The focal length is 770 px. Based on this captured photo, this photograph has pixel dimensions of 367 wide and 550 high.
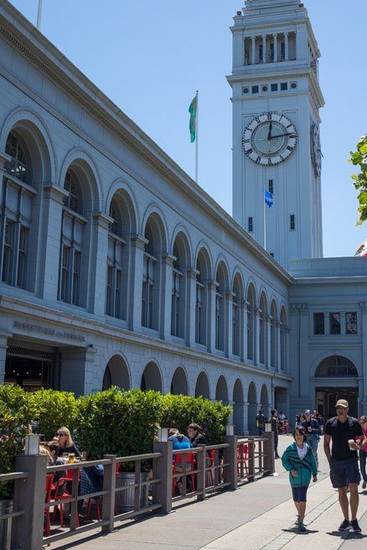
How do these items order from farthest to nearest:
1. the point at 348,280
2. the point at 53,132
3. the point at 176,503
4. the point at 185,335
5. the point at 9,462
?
the point at 348,280 → the point at 185,335 → the point at 53,132 → the point at 176,503 → the point at 9,462

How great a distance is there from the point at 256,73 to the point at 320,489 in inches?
2351

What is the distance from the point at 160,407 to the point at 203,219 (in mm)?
26977

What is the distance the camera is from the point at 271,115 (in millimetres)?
73399

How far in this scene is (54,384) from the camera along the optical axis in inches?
1069

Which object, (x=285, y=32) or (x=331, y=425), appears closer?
(x=331, y=425)

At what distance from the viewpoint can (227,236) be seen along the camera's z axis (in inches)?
1853

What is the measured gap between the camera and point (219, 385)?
155ft

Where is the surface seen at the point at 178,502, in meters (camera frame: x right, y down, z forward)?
(-0.09, 4.71, 16.43)

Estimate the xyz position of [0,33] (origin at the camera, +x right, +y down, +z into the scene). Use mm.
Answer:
(-5362, -7073, 22416)

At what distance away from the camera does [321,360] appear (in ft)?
218

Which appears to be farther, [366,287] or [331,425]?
[366,287]

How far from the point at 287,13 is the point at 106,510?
7139 cm

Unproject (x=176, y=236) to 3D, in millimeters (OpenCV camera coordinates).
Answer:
(-352, -1946, 38454)

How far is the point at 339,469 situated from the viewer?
517 inches

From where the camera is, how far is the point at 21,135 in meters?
24.6

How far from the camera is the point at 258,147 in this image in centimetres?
7405

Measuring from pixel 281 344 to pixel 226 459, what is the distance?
45779 millimetres

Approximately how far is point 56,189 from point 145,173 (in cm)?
907

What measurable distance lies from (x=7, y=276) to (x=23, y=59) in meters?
6.74

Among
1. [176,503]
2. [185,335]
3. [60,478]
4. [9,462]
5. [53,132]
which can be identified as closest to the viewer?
[9,462]

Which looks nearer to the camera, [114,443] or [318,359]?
[114,443]

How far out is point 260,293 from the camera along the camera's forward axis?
56.1 meters
